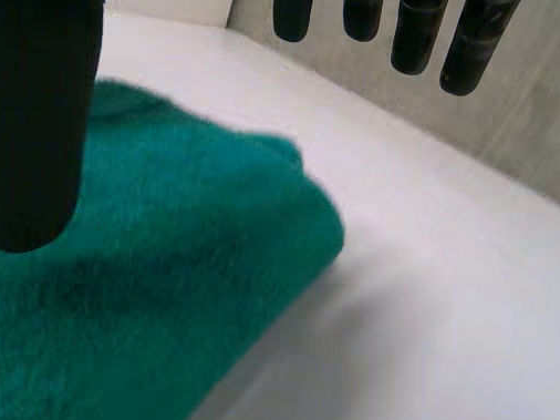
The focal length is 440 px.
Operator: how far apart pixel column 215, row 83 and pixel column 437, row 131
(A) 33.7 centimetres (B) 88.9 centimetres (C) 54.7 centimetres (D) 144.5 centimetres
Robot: A
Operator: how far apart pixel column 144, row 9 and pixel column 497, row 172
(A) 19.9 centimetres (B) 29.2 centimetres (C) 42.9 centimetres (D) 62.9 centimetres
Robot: D
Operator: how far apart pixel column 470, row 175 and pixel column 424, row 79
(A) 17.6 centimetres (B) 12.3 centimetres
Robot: A
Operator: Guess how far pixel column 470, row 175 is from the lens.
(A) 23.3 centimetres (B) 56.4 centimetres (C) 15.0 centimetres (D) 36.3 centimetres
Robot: B
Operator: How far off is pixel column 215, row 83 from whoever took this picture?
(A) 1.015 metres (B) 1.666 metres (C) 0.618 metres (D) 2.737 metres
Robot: C
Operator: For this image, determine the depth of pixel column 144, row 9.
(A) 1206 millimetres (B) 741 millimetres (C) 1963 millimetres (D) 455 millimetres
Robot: B
